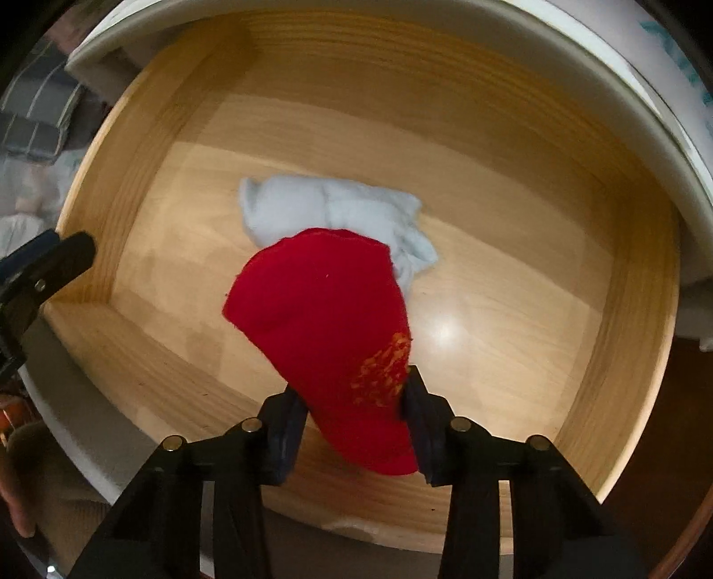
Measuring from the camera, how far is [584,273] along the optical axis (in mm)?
153

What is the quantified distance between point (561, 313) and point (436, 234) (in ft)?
0.358

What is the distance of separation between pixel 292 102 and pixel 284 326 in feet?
0.565

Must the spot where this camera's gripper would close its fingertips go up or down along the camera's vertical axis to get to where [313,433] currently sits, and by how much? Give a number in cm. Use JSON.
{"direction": "down", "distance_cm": 4.7}

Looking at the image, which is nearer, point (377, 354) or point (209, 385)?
point (377, 354)

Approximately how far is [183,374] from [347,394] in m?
0.139

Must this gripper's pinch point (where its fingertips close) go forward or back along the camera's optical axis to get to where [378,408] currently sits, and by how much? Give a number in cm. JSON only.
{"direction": "back", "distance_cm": 3.4}

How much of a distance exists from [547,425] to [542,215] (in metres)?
0.154

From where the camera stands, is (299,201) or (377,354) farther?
(299,201)

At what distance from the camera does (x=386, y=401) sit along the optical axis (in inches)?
3.72

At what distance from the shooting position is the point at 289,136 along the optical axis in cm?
15.8

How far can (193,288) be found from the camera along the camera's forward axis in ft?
0.529

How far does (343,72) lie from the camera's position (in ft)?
0.510

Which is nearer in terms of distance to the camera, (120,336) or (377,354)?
(377,354)

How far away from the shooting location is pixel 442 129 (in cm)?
15.4

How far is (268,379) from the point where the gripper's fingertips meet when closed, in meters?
0.065

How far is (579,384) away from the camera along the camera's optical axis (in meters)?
0.145

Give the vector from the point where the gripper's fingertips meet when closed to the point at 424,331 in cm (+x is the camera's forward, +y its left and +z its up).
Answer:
(2.9, -4.0, 1.9)

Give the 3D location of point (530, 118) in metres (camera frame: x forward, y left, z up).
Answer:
(0.147, -0.138, 0.144)

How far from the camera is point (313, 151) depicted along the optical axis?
0.518 feet

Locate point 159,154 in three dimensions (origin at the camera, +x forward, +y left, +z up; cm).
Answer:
(16.0, 16.1, 12.2)

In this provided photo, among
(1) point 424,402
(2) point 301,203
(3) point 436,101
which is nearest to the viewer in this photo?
(1) point 424,402

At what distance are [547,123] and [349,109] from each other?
156mm

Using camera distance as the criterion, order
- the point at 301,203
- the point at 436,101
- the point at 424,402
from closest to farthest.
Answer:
the point at 424,402 → the point at 301,203 → the point at 436,101

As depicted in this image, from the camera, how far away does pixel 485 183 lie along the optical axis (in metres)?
0.155

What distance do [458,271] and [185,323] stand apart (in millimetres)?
181

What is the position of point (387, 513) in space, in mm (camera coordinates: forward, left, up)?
(155, -24, -154)
